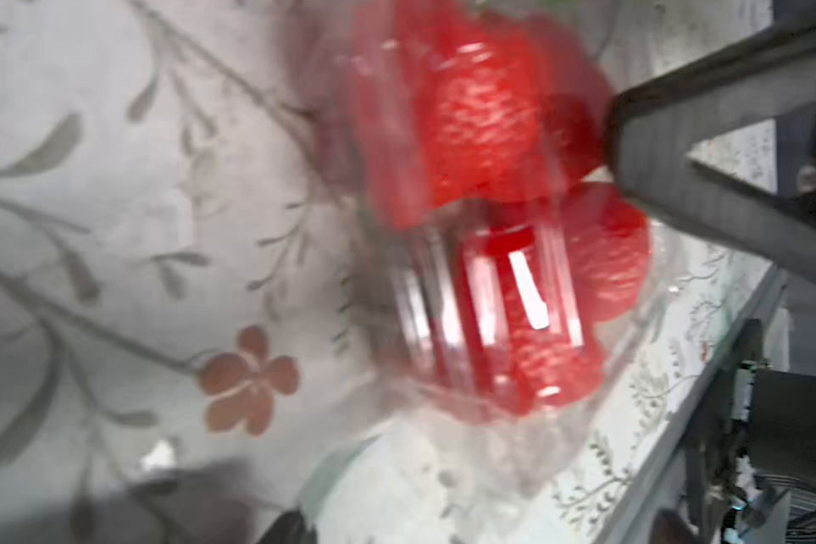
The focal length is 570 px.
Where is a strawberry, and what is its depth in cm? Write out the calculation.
Location: (607, 228)
Edges: (598, 182), (619, 315)
Size in the image = sqrt((619 - 598)**2 + (315 - 182)**2) = 135 px
Actual size ~ 2.8 cm
Depth = focal length * actual size / size in the image = 570 * 2.8 / 135 = 11.8 cm
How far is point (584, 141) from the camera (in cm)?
11.3
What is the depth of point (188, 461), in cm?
9.1
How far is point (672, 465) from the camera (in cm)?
30.1
